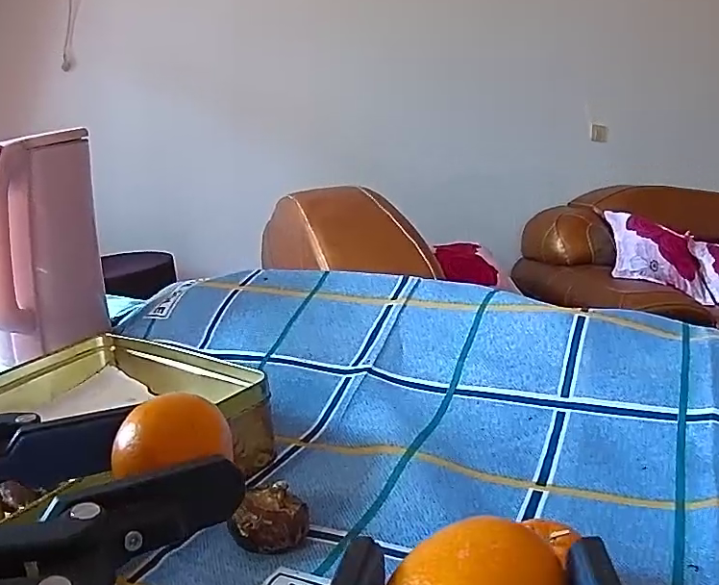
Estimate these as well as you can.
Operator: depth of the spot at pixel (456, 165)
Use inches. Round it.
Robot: 106 inches or so.
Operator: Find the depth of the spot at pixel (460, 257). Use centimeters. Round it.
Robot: Somewhere near 212 centimeters.
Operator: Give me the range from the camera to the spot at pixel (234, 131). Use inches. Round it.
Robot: It's about 98 inches away.
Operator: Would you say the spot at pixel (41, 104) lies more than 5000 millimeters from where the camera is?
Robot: no
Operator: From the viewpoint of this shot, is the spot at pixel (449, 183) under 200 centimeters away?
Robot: no
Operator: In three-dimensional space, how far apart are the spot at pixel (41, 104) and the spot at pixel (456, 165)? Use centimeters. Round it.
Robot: It comes to 194 centimeters.
